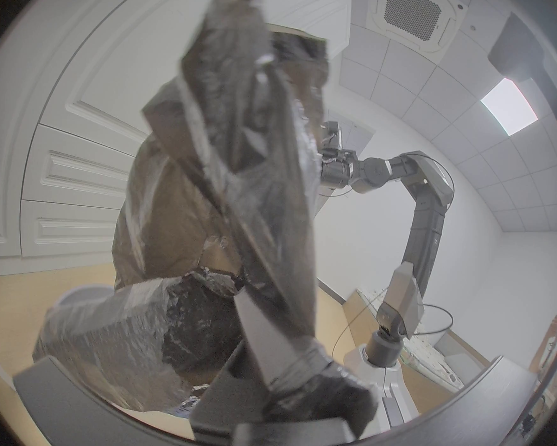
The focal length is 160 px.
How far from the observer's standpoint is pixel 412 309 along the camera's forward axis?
0.248 m

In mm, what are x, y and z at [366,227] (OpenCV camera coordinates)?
(1102, 43, 1924)

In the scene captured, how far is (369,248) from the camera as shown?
6.360 feet

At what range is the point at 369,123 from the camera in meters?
1.902

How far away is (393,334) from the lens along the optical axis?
26.1 centimetres

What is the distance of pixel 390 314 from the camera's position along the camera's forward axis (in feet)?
0.911

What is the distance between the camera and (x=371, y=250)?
1926mm

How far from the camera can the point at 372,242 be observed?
192.0 cm

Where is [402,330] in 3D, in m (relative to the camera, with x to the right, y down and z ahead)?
(0.266, 0.224, 0.256)

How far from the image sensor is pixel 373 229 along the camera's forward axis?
6.214 feet

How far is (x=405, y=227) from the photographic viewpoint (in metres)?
1.717

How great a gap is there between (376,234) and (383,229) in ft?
0.391

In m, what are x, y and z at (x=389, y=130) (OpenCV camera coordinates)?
(1.548, -1.304, 1.861)

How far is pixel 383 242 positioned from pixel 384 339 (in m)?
1.918
